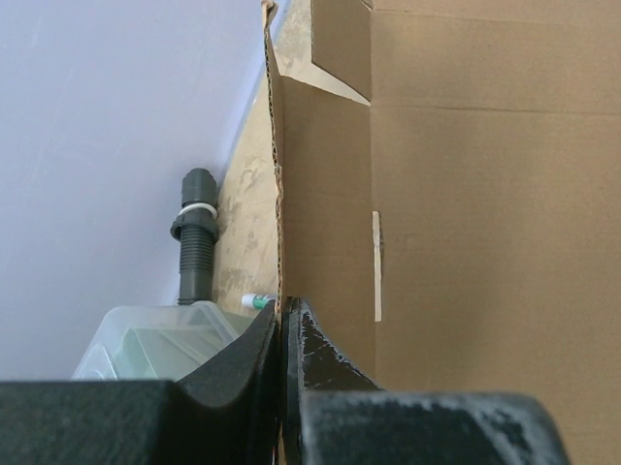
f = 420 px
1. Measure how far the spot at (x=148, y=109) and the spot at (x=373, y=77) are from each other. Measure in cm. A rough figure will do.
Approx. 43 cm
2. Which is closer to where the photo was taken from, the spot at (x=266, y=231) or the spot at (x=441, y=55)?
The spot at (x=441, y=55)
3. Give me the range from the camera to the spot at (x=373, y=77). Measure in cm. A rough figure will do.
Approx. 28 cm
